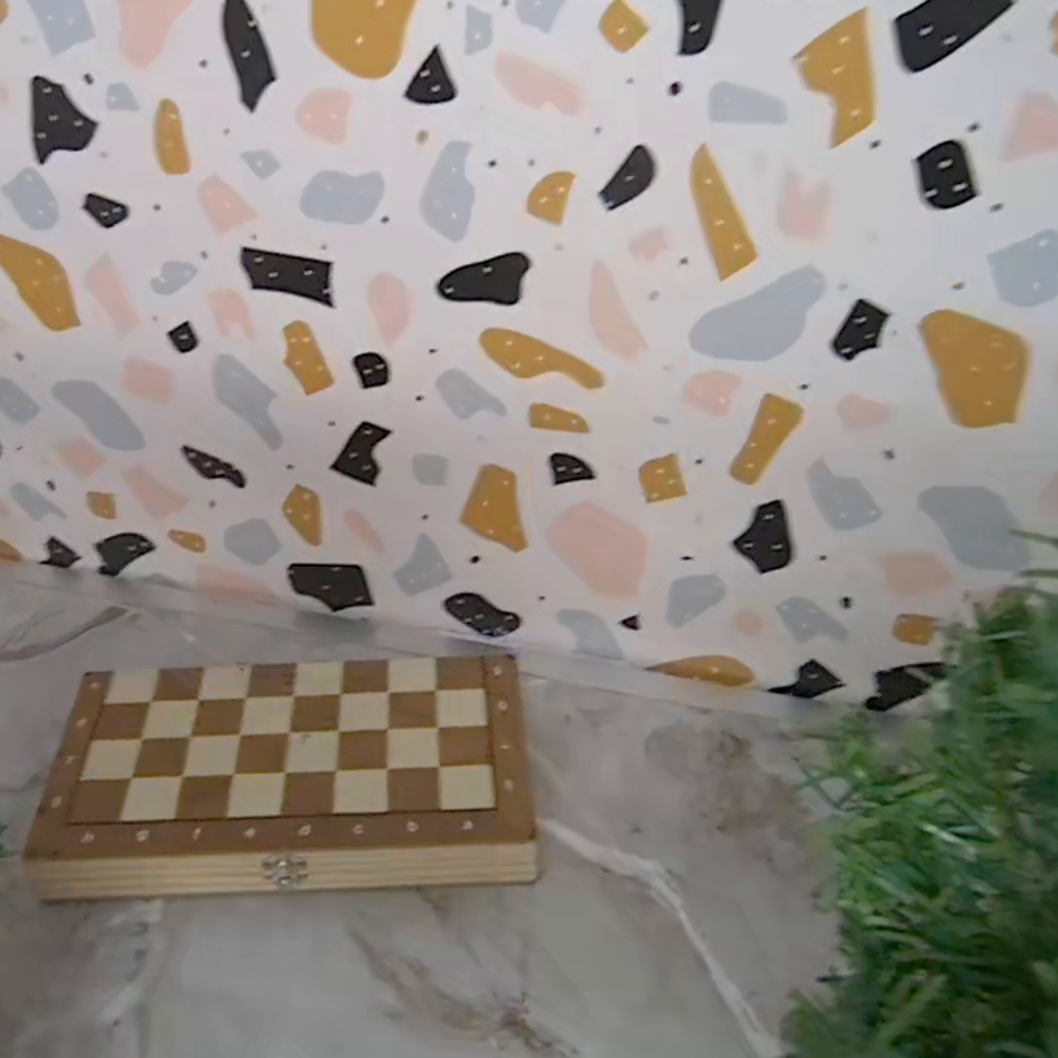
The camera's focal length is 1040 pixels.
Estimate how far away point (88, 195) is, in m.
0.57
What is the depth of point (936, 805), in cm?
24.3
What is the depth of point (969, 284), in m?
0.47
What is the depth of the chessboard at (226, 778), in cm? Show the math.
Actual span ~ 23.9 cm
Opposite edges: (44, 786), (527, 767)
Span in pixels = sqrt((527 - 44)**2 + (786 - 767)**2) = 483 px
Depth = focal length * actual span / span in pixels = 1040 * 23.9 / 483 = 51.5 cm
